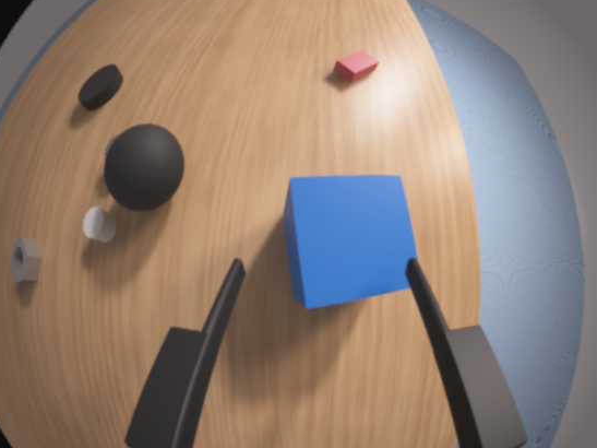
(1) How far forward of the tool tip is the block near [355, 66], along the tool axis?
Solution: 6.5 inches
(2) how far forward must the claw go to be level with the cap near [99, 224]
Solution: 0.8 inches
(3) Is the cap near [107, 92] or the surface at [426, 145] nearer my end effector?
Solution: The surface at [426, 145]
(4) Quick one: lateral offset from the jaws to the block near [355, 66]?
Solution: Right by 1.2 inches
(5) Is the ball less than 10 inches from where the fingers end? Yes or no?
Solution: Yes
